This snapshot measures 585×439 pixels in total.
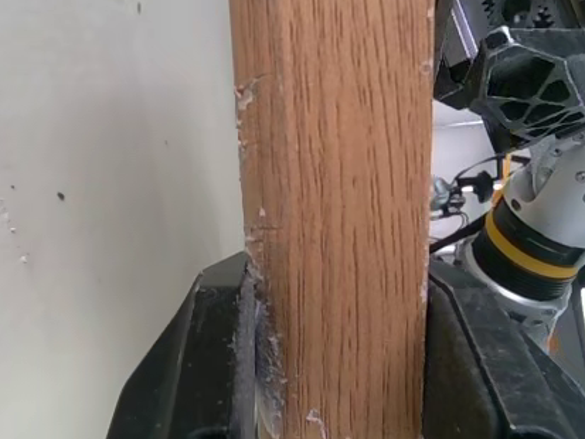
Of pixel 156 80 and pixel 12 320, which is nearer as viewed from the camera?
pixel 12 320

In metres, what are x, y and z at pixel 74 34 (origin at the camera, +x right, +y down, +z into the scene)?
(-0.068, -0.058, 0.175)

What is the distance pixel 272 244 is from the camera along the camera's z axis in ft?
0.27

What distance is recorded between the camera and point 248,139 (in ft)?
0.28

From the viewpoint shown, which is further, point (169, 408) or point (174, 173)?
point (174, 173)

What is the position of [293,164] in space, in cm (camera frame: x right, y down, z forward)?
(0.0, -0.7, 7.7)

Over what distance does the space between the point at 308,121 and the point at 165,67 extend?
0.561 ft

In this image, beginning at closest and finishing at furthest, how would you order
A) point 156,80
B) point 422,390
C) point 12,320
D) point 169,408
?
point 169,408, point 422,390, point 12,320, point 156,80

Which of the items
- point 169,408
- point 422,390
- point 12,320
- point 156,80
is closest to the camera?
point 169,408

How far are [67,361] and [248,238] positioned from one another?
96 mm

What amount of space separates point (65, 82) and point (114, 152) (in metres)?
0.03

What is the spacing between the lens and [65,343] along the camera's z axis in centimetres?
15.7

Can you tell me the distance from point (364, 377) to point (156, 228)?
0.477 ft

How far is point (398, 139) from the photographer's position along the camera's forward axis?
7.9 cm

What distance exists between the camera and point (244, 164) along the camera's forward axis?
0.289 ft

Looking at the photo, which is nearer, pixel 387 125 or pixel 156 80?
pixel 387 125

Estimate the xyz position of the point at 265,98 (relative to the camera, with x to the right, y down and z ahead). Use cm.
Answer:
(-0.4, -1.7, 7.9)

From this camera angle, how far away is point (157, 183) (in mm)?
217

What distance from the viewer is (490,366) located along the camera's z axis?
0.219 ft

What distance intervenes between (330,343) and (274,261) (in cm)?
1.5

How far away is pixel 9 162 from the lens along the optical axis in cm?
14.4

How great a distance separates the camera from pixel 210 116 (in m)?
0.27
